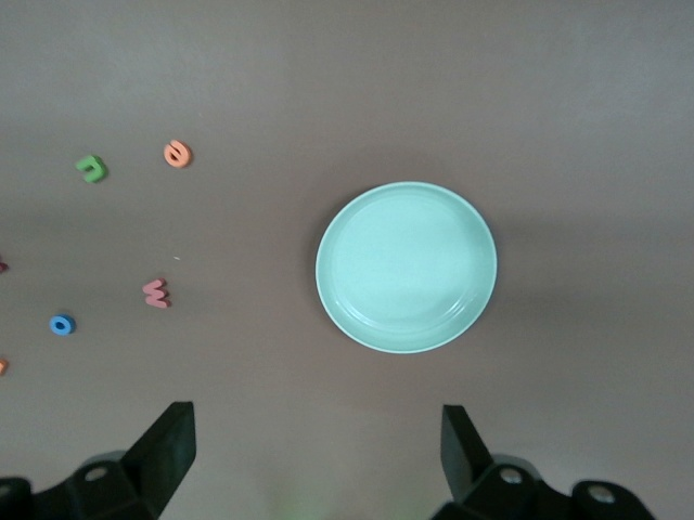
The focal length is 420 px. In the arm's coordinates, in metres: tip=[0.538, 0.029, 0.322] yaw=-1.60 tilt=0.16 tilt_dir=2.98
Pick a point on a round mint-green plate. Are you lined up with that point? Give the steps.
Round mint-green plate: at (406, 262)
Going straight down, the gripper lands at: (342, 239)
Gap right in the image ≈ 0.072 m
Gap up in the image ≈ -0.029 m
Image right, in the arm's axes = (cos(yaw), sin(yaw)) = (cos(-1.60), sin(-1.60)) = (-0.029, -1.000)
Image up, in the arm's axes = (-sin(yaw), cos(yaw)) = (1.000, -0.029)
Move = gap right × image right + gap up × image up = 0.072 × (-0.029, -1.000) + (-0.029) × (1.000, -0.029) = (-0.031, -0.071) m
Target = tip + move = (0.538, 0.029) + (-0.031, -0.071) = (0.507, -0.042) m
Length of the move = √((-0.031)² + (-0.071)²) = 0.077 m
Lined up (within 0.02 m)? 0.077 ≥ 0.02, so no
